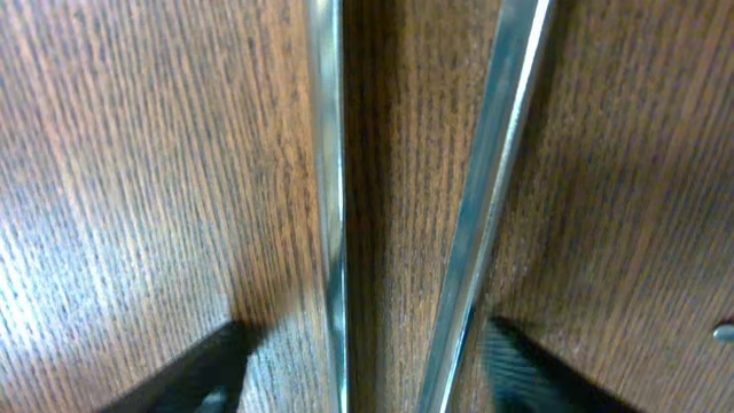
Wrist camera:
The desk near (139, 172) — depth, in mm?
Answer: approximately 79 mm
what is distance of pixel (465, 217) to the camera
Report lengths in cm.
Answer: approximately 8.3 cm
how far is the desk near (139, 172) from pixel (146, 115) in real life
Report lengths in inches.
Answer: approximately 0.5 in
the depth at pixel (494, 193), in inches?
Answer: approximately 3.2 in
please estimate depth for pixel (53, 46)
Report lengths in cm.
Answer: approximately 6.9 cm
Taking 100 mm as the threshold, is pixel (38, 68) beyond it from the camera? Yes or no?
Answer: no
